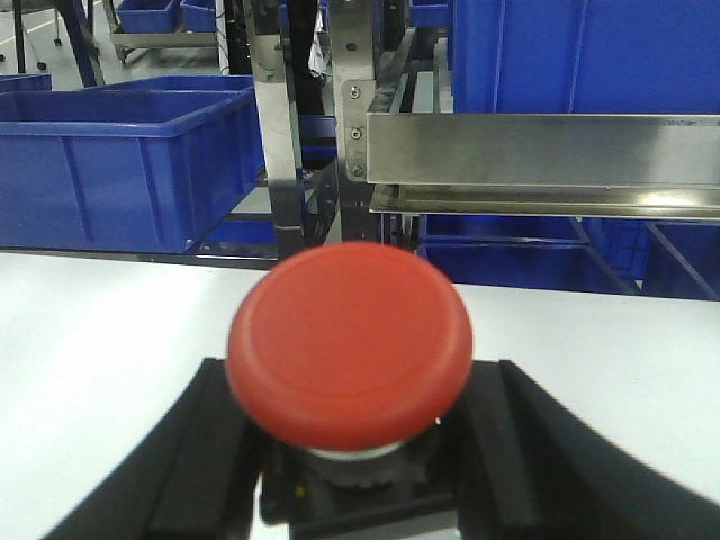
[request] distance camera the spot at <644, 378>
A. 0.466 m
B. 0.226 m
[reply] A. 0.466 m
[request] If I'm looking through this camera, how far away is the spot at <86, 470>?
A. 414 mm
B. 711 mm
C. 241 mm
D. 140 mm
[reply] A. 414 mm
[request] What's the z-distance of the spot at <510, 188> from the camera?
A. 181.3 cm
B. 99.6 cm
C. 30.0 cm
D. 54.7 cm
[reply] D. 54.7 cm
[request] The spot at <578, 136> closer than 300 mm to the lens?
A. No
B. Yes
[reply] A. No
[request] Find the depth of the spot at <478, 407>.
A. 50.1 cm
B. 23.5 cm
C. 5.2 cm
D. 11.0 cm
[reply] D. 11.0 cm
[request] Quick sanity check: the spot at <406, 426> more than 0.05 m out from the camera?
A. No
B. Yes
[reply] B. Yes
